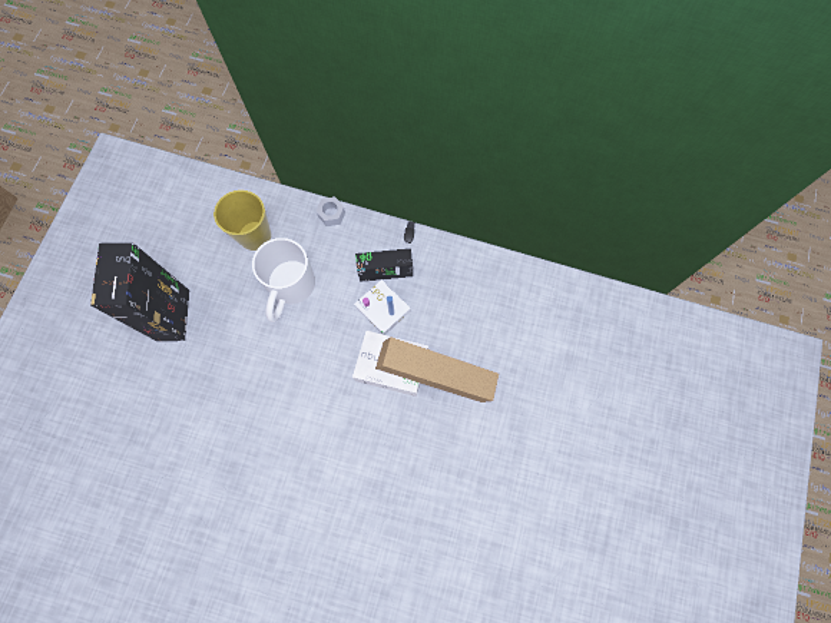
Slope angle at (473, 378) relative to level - 20°
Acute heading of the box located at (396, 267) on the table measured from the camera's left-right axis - 6°
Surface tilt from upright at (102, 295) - 90°
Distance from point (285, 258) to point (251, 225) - 3.4 in
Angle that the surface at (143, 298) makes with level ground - 90°
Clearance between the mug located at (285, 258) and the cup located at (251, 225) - 1.0 in
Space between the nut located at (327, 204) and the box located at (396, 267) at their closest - 3.0 in
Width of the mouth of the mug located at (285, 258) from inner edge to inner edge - 2.8 in
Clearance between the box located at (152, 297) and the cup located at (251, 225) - 3.7 in
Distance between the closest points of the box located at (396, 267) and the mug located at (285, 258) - 2.6 in
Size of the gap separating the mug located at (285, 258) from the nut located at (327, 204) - 2.7 in
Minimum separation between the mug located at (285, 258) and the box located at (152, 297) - 4.5 in
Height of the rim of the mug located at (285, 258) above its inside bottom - 2.8 in
